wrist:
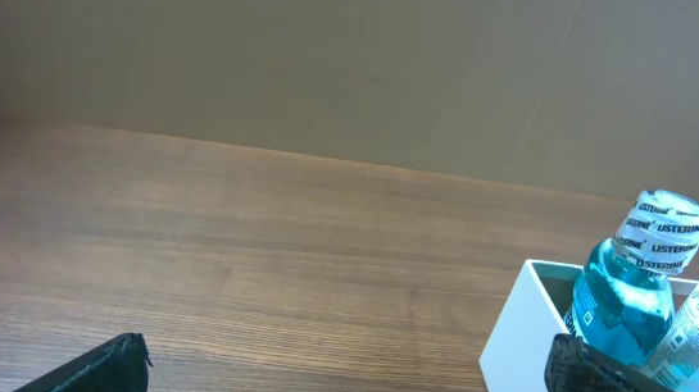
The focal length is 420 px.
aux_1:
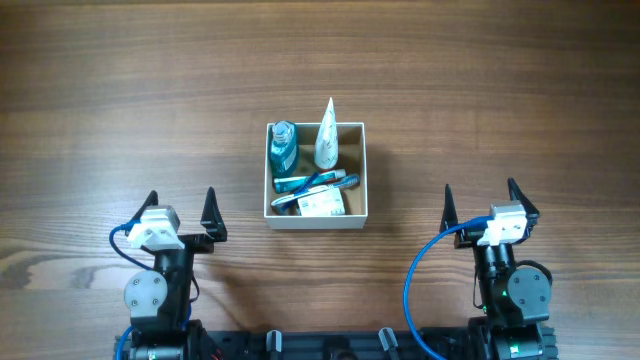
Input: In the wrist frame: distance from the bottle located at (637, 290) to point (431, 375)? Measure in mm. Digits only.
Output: 156
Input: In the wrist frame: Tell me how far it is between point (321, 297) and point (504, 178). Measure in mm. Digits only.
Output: 400
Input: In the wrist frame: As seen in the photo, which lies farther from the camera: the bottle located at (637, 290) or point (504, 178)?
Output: point (504, 178)
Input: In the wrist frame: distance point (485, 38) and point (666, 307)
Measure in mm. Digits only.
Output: 428
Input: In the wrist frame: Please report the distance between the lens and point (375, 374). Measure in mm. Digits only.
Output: 296
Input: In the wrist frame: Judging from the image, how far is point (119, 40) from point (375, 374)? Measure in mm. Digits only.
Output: 523
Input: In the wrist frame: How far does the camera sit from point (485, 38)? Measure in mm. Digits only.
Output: 541
